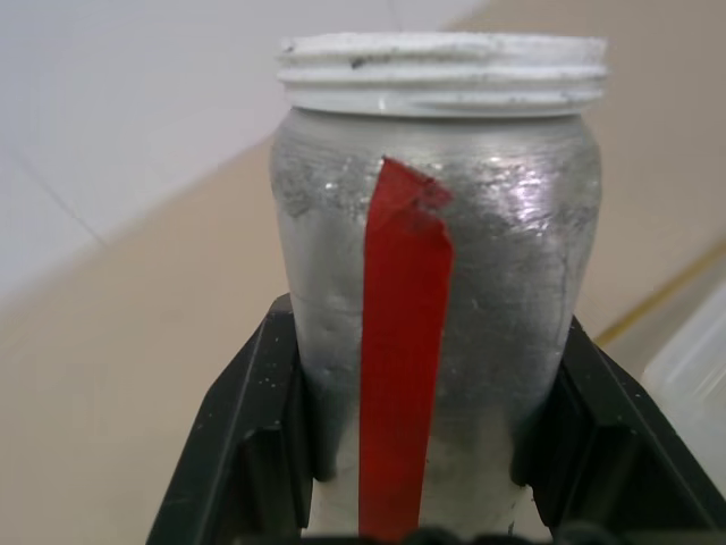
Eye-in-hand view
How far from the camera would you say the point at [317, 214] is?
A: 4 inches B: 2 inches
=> B
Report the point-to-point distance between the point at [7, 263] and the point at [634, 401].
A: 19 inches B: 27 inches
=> A
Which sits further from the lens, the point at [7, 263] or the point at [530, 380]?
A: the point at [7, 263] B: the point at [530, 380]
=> A
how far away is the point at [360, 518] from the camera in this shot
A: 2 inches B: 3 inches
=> B
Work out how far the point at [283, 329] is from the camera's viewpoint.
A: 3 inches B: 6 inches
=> A
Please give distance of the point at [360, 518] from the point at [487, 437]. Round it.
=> 1 inch
